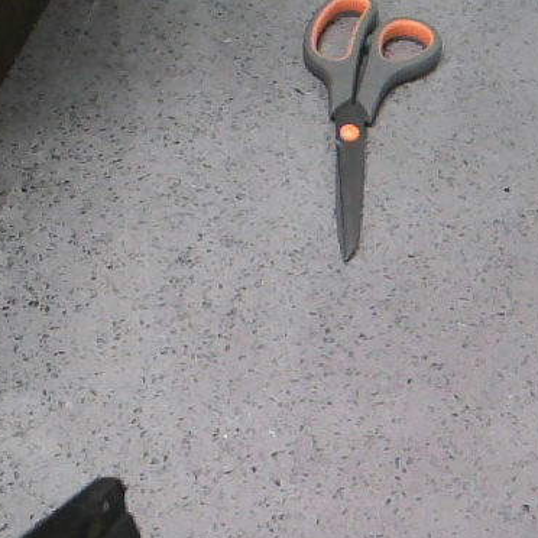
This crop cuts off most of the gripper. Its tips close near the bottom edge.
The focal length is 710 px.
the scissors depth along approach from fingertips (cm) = 32.5
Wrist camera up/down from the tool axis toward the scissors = up
